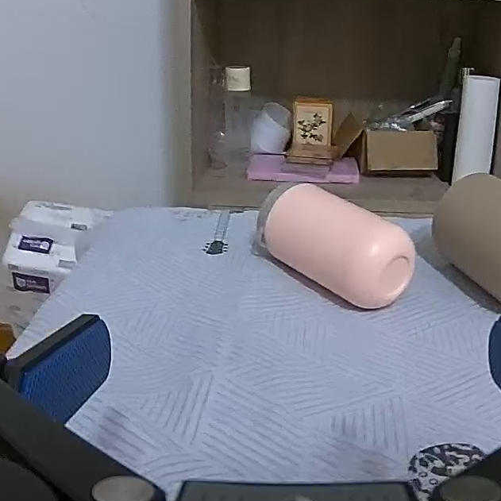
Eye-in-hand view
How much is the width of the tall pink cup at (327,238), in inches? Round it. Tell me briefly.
The real width of the tall pink cup at (327,238) is roughly 2 in.
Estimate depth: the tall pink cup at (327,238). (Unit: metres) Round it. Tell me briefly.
The distance from the camera to the tall pink cup at (327,238) is 0.38 m.
